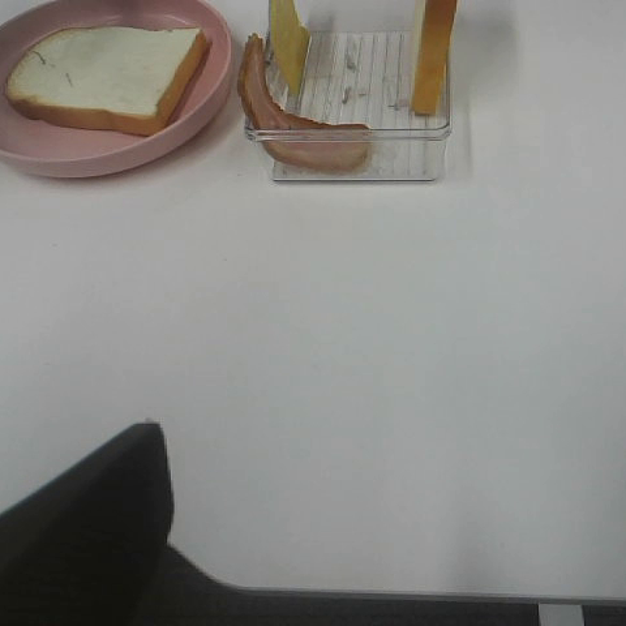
Input: fingertips—the plate at pixel (x=42, y=149) distance?
Output: 441 mm
